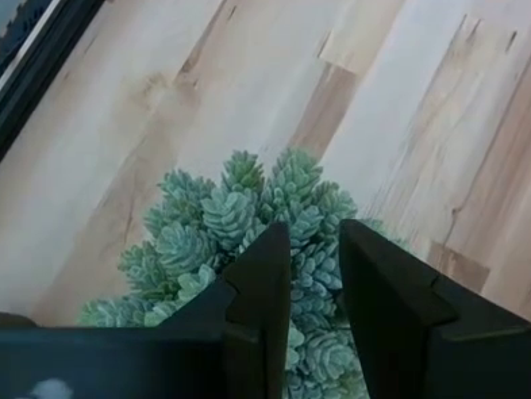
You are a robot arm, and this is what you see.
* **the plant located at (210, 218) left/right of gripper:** left
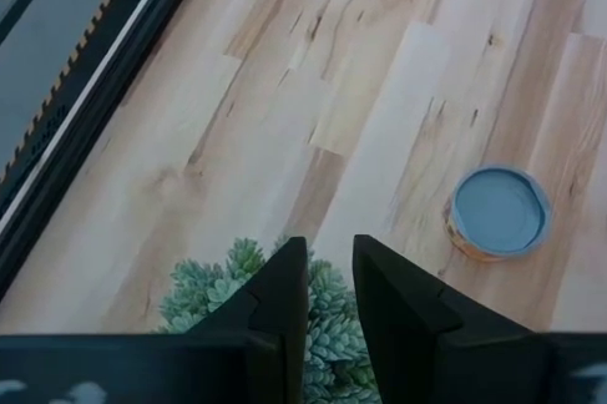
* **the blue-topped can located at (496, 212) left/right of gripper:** right
